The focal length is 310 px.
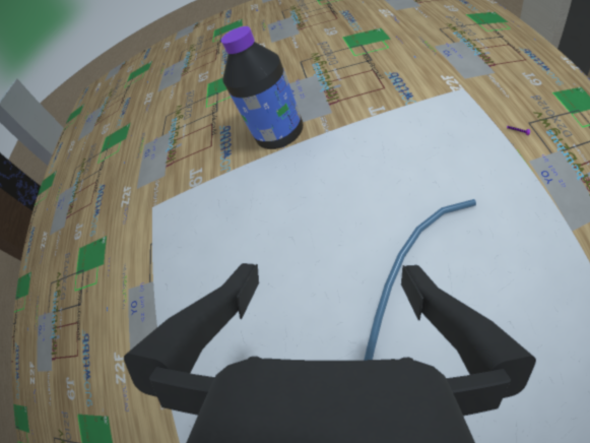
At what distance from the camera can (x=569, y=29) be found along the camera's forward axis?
969mm

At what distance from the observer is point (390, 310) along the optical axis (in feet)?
0.782

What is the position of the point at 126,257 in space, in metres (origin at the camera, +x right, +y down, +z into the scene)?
(-0.217, 0.046, 0.353)

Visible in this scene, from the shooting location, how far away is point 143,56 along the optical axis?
66.6 cm

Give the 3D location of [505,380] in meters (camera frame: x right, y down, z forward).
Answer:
(0.054, 0.044, 0.060)

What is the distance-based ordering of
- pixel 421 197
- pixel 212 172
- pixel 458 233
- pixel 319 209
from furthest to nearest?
pixel 212 172 > pixel 319 209 > pixel 421 197 > pixel 458 233

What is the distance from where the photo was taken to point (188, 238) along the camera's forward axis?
13.17 inches

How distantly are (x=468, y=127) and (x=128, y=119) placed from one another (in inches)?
22.51

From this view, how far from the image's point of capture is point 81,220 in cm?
42.2

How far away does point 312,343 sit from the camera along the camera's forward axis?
245mm

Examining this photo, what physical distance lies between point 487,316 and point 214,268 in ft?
0.853

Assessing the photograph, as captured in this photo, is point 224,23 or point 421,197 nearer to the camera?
point 421,197

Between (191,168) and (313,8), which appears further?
(313,8)

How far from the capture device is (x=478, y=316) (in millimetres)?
92

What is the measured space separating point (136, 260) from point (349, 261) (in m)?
0.258

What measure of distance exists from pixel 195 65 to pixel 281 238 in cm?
43.6

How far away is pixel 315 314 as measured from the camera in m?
0.256

